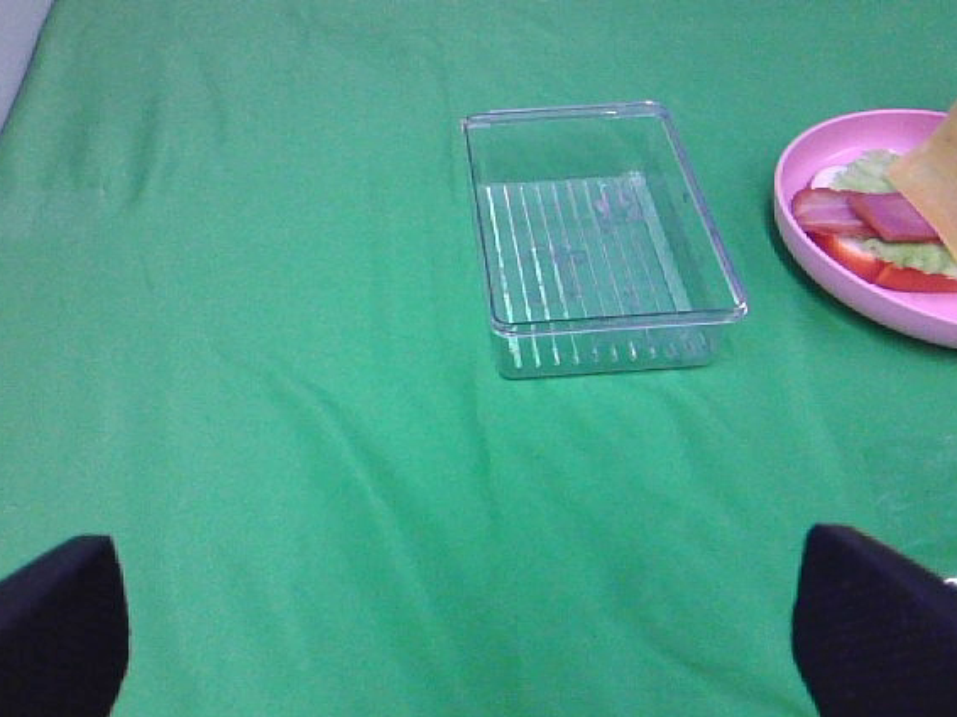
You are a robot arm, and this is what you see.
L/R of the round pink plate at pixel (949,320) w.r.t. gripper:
right
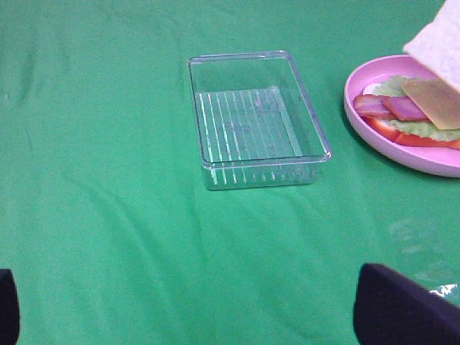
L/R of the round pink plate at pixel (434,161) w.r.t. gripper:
right
